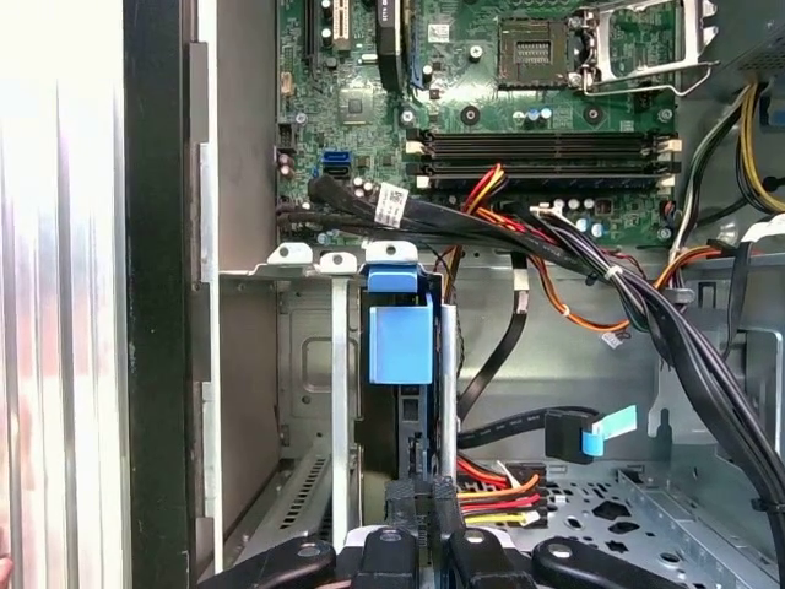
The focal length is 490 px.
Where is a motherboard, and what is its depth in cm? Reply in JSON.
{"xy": [410, 95], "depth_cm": 30.0}
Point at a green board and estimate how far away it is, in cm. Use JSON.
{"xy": [341, 107], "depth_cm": 30.2}
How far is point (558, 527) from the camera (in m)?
0.252
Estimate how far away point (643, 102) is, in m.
0.288
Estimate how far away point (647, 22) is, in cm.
29.0
